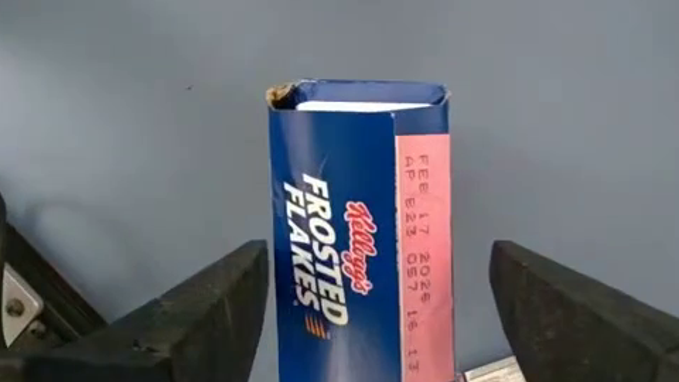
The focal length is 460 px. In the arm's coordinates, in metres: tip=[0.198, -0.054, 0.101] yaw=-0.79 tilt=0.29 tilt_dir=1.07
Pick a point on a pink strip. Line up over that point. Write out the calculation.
Pink strip: pixel (425, 152)
Where the gripper would land: (381, 259)
Error right in the picture ≈ 0.009 m
Error up in the picture ≈ 0.026 m
Picture right, in the arm's axes = (cos(yaw), sin(yaw)) = (cos(-0.79), sin(-0.79)) = (0.704, -0.710)
Picture up, in the arm's axes = (-sin(yaw), cos(yaw)) = (0.710, 0.704)
Move = error right × picture right + error up × picture up = 0.009 × (0.704, -0.710) + 0.026 × (0.710, 0.704) = (0.025, 0.012) m
New position = tip + move = (0.198, -0.054) + (0.025, 0.012) = (0.223, -0.042) m
Length of the move = √(0.025² + 0.012²) = 0.028 m
Lined up already (within 0.02 m)? 0.028 ≥ 0.02, so no
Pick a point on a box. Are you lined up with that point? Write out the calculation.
Box: pixel (358, 132)
Where the gripper would land: (381, 259)
Error right in the picture ≈ -0.004 m
Error up in the picture ≈ 0.030 m
Picture right, in the arm's axes = (cos(yaw), sin(yaw)) = (cos(-0.79), sin(-0.79)) = (0.704, -0.710)
Picture up, in the arm's axes = (-sin(yaw), cos(yaw)) = (0.710, 0.704)
Move = error right × picture right + error up × picture up = -0.004 × (0.704, -0.710) + 0.030 × (0.710, 0.704) = (0.018, 0.024) m
New position = tip + move = (0.198, -0.054) + (0.018, 0.024) = (0.216, -0.030) m
Length of the move = √(0.018² + 0.024²) = 0.030 m
Lined up (within 0.02 m)? 0.030 ≥ 0.02, so no
